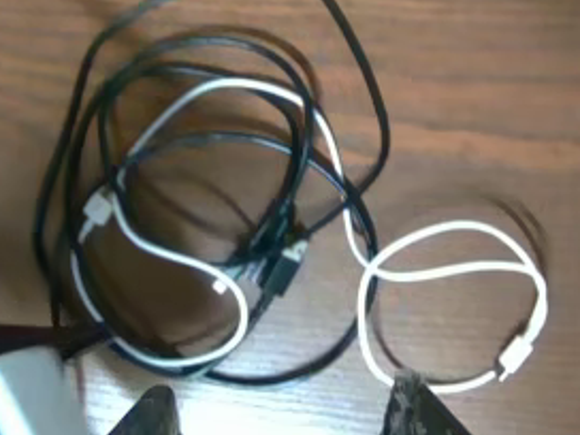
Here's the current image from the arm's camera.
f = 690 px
The distance between the lens and the spot at (180,205) is 0.378 m.
Of the spot at (271,3) and the spot at (131,416), the lower depth value goes to the spot at (131,416).
Measured point to point, the spot at (329,43) and the spot at (37,404) are 0.241 m apart.
When the spot at (491,271) and the spot at (37,404) are compared by distance to the camera, the closer is the spot at (37,404).
The estimated depth of the spot at (329,43) from the camera is 0.369 m.
